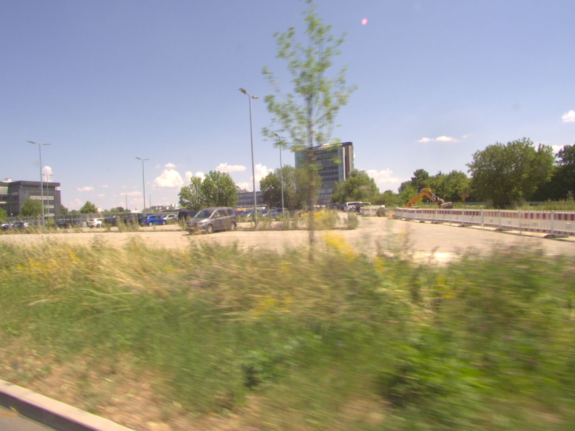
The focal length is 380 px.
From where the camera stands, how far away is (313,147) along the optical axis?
19.4 ft

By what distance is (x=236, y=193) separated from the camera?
7488cm

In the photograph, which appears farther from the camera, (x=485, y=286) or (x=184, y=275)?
(x=184, y=275)

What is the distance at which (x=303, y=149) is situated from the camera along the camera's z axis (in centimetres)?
591

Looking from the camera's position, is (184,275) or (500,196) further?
(500,196)

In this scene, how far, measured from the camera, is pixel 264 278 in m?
4.98

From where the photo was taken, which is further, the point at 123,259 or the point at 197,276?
the point at 123,259

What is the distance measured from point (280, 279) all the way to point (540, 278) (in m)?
2.62

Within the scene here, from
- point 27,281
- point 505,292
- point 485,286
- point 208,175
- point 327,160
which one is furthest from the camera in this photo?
point 208,175

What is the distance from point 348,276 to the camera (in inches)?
184

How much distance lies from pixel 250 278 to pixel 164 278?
7.47 feet

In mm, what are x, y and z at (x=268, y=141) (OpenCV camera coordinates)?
(-307, -1098, 5890)

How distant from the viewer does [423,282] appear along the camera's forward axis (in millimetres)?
5081

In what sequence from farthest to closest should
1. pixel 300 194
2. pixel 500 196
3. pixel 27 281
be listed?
pixel 300 194
pixel 500 196
pixel 27 281

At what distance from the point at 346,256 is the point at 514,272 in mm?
2017

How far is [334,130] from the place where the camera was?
5.82m

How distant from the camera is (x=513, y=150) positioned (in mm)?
40629

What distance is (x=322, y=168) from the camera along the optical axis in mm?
6007

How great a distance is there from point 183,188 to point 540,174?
57253 millimetres

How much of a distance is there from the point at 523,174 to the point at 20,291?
45.5 metres

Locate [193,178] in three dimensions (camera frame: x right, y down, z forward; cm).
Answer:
(-1898, -709, 7626)

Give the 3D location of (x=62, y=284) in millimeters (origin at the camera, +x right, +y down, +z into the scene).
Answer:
(-3787, 1117, 6274)

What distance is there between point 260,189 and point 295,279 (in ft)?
203
